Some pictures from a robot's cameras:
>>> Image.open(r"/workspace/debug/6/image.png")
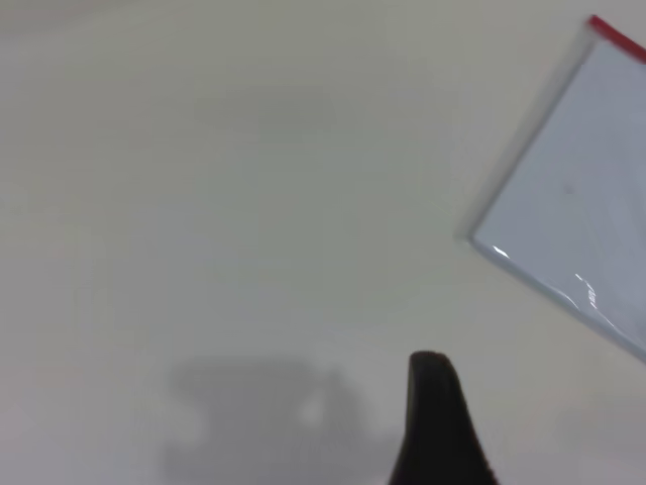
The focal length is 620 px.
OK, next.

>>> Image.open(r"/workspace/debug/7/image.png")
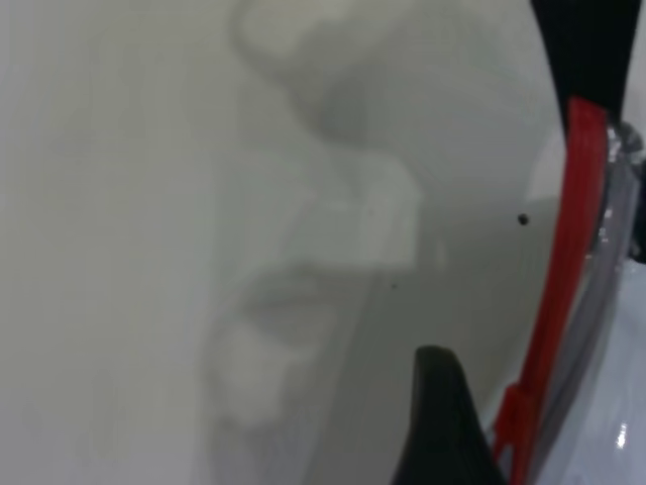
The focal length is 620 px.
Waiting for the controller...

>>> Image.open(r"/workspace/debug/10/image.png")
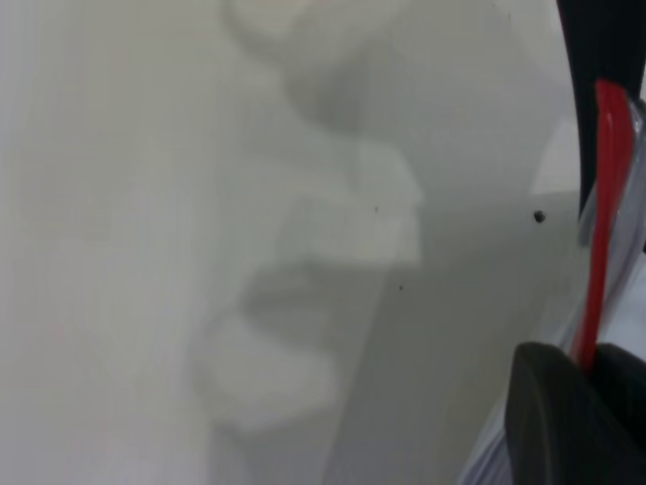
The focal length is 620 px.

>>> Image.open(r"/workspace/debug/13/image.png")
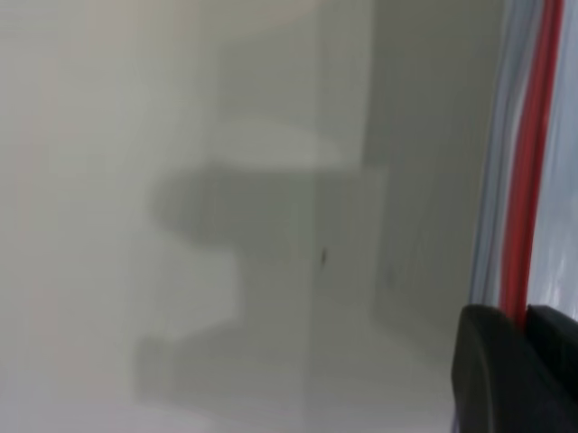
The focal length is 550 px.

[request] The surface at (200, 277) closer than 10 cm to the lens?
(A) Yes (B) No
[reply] B
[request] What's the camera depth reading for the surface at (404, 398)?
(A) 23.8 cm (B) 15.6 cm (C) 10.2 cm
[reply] A
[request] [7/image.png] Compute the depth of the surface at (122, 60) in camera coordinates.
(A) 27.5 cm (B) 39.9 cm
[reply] A
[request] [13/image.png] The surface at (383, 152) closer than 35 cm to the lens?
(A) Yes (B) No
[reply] A
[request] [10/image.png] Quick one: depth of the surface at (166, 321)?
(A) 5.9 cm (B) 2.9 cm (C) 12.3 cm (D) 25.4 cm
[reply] D
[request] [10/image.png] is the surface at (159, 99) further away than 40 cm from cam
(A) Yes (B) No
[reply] B
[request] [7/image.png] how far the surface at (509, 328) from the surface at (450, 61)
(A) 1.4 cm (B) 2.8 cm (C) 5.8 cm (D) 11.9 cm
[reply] D
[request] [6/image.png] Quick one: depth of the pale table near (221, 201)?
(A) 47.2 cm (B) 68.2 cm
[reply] A
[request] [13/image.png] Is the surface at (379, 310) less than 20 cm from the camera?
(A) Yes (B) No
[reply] B
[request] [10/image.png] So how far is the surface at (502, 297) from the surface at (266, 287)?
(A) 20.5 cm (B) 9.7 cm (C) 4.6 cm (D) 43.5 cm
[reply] B
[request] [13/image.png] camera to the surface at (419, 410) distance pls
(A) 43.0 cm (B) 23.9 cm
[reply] B
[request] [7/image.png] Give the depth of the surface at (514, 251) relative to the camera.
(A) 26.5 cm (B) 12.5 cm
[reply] A
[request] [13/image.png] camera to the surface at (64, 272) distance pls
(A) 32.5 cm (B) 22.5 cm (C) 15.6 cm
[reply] B
